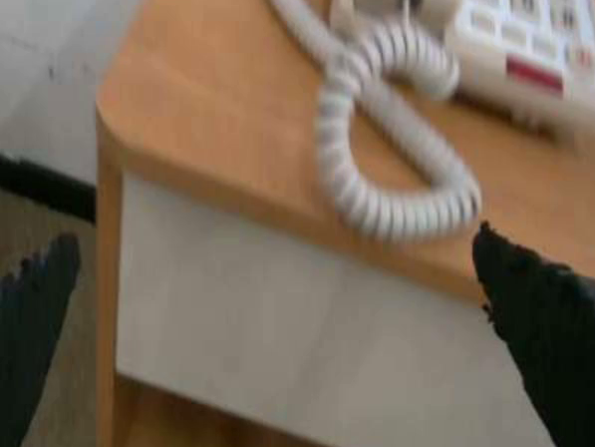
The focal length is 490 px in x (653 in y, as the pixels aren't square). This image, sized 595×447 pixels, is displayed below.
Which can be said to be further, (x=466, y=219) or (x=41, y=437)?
(x=41, y=437)

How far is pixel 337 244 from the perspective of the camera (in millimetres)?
211

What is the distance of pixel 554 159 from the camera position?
28.7 cm

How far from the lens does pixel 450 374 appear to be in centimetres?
27.8

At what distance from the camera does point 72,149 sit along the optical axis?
2.198 ft

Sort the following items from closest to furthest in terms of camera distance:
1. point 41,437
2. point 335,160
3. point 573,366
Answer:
point 573,366, point 335,160, point 41,437

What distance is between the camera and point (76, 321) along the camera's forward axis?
0.638 metres

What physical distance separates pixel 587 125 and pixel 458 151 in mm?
72

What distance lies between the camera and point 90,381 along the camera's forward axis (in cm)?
59.9

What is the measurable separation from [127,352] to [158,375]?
0.028m

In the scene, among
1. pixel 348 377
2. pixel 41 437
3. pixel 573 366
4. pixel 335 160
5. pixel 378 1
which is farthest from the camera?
pixel 41 437

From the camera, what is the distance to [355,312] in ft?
0.829

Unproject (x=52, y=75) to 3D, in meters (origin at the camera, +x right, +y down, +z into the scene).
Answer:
(-0.321, -0.146, 0.608)

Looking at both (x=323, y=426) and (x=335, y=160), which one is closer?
(x=335, y=160)

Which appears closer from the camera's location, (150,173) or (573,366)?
(573,366)

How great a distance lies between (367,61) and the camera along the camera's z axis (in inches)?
7.54

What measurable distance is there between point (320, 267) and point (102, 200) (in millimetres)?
113

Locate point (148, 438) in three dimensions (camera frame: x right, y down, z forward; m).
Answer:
(-0.168, 0.180, 0.519)

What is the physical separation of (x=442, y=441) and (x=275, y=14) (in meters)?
0.233

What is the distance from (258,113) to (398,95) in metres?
0.082

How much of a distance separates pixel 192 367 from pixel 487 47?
0.225 m

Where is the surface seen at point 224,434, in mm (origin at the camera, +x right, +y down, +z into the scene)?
(-85, 183, 547)

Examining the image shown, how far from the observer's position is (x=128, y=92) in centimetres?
20.8
